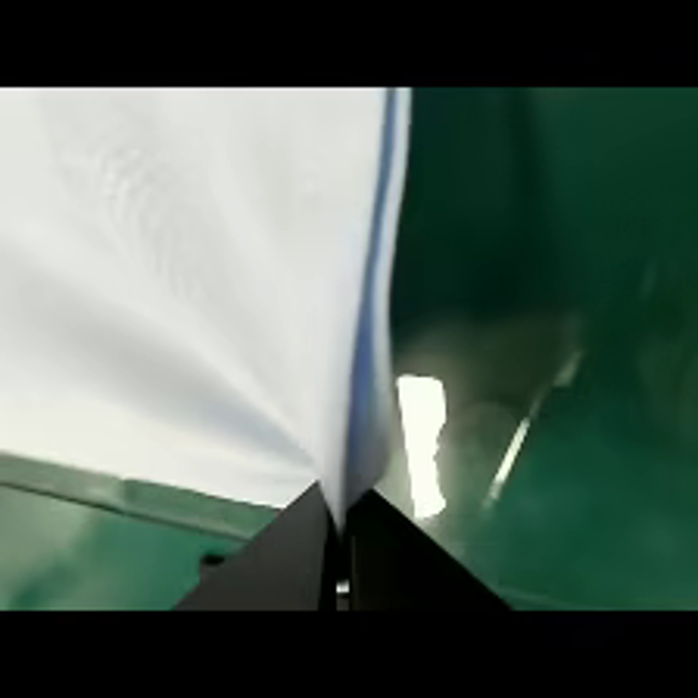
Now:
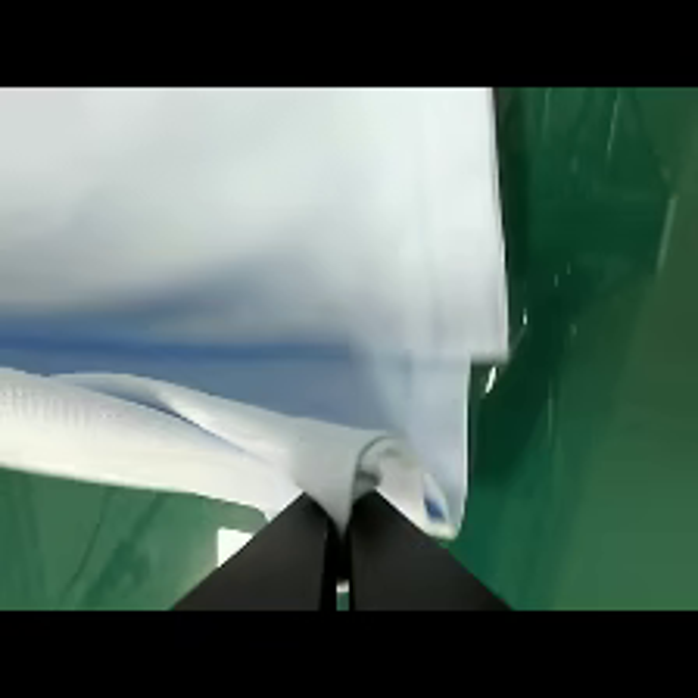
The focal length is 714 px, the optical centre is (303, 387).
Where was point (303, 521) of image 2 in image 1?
on the gripper
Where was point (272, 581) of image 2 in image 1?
on the gripper
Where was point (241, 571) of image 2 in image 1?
on the gripper
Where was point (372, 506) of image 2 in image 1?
on the gripper
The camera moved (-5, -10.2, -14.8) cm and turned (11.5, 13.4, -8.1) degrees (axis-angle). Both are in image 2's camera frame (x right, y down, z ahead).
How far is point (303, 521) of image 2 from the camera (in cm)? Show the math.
In image 1: it moves with the camera, so can't triangulate
Estimated depth ≈ 13.6 cm
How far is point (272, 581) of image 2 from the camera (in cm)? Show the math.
In image 1: it moves with the camera, so can't triangulate
Estimated depth ≈ 11.2 cm
